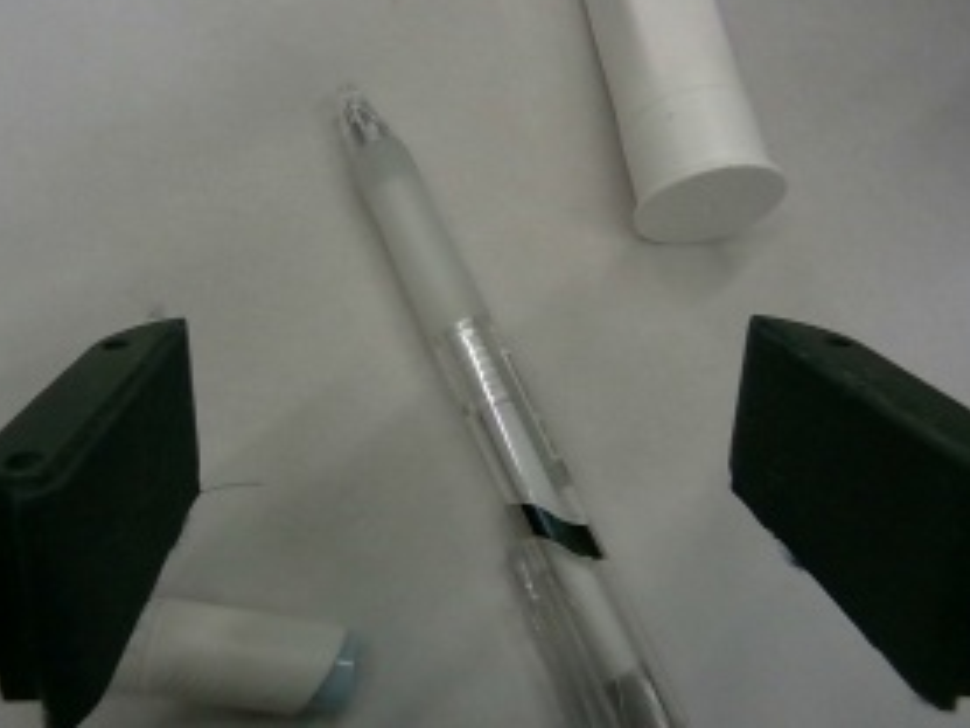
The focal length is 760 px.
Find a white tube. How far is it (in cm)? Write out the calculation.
Pixel: (677, 61)
Opposite edges: (605, 75), (727, 45)
Apparent size = sqrt((727 - 605)^2 + (75 - 45)^2) = 126 px
True size: about 2.3 cm
Distance from the camera = focal length * true size / apparent size = 760 * 2.3 / 126 = 13.9 cm
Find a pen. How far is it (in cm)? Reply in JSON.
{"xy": [470, 369], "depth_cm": 13.5}
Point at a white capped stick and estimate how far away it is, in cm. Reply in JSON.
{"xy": [225, 666], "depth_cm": 10.4}
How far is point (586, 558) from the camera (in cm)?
12.4
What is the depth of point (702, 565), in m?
0.128
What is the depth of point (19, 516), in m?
0.061
